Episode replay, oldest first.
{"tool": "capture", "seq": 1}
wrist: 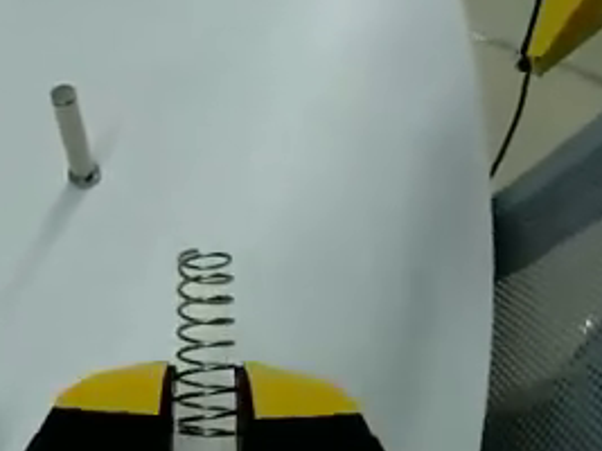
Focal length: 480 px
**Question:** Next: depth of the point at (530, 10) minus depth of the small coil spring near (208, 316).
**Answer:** 1.917 meters.

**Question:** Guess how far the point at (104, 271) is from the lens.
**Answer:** 0.202 meters.

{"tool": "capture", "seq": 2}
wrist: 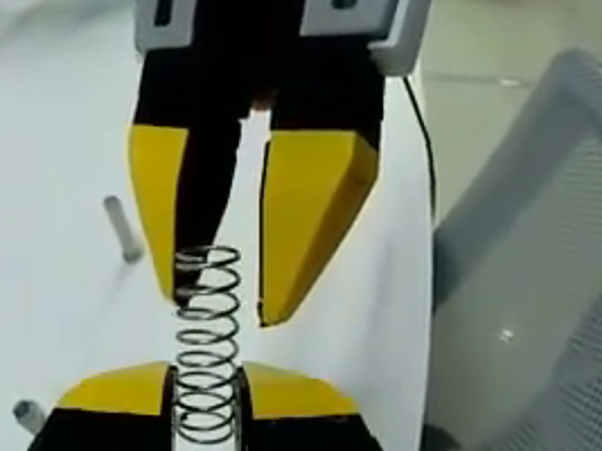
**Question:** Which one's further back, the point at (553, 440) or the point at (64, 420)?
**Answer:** The point at (553, 440).

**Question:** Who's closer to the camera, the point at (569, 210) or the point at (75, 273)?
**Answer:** The point at (569, 210).

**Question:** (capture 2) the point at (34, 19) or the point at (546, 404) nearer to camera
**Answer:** The point at (546, 404).

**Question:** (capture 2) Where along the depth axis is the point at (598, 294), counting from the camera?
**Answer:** 0.221 meters.

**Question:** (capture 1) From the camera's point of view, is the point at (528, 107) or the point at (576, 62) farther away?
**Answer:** The point at (576, 62).

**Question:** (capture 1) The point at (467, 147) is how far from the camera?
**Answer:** 0.284 meters.

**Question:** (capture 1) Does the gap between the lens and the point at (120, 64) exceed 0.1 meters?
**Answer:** Yep.

